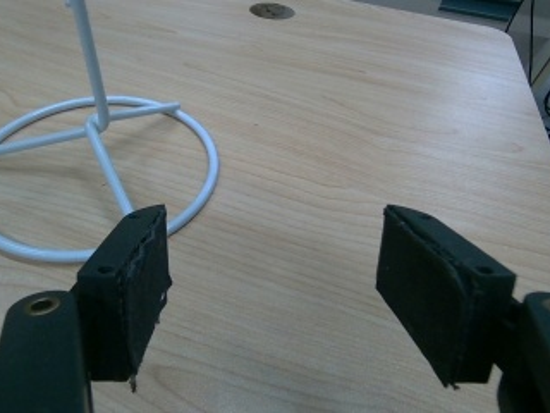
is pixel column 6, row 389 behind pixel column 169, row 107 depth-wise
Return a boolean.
false
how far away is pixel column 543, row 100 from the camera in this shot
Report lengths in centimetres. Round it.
about 168 cm
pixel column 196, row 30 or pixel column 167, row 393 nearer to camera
pixel column 167, row 393
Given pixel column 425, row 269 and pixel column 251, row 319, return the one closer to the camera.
pixel column 425, row 269
